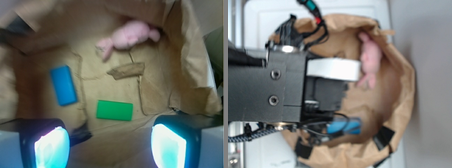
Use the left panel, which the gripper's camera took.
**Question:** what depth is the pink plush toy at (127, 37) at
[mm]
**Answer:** Measured from the camera, the pink plush toy at (127, 37) is 178 millimeters away.

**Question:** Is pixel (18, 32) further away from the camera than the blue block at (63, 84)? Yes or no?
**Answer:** no

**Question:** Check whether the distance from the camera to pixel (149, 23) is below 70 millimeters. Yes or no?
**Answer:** no

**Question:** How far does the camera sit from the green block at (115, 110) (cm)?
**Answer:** From the viewpoint of this photo, the green block at (115, 110) is 19.5 centimeters away.

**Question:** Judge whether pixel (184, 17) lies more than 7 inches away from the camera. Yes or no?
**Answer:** no

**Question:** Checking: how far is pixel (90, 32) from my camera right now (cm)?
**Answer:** In camera coordinates, pixel (90, 32) has a depth of 20.5 centimeters.

